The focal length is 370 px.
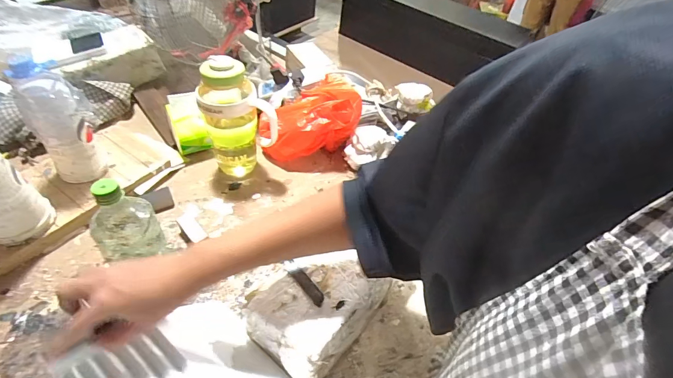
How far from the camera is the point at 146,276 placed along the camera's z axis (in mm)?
368

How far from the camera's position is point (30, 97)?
1.766 feet

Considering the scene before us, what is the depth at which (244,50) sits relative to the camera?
97.4cm

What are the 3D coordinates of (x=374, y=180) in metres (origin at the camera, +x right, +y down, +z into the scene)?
(0.039, -0.009, 0.375)

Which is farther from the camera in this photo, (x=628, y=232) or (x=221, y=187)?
(x=221, y=187)

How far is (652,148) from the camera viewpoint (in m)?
0.16

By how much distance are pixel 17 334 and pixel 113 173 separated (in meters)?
0.29

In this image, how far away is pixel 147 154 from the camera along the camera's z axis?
0.71m

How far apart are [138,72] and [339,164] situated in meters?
0.51

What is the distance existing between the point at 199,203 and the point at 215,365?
0.34 m

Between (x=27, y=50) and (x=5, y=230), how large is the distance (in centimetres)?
46.1

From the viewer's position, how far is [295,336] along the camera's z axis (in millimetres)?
419

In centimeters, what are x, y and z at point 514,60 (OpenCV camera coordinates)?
(11.8, -8.6, 24.3)

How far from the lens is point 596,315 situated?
0.574 feet

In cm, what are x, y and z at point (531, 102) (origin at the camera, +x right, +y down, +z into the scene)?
(11.3, -5.0, 21.3)

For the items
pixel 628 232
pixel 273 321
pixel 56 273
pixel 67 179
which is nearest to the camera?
pixel 628 232

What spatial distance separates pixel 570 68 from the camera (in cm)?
19.4

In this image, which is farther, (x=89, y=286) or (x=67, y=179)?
(x=67, y=179)

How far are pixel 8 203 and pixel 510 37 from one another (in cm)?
209.1

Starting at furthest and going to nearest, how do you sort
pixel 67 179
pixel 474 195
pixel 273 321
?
pixel 67 179
pixel 273 321
pixel 474 195

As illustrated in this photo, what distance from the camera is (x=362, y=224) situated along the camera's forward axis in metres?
0.39

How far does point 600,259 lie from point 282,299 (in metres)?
0.35

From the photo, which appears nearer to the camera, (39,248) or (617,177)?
(617,177)
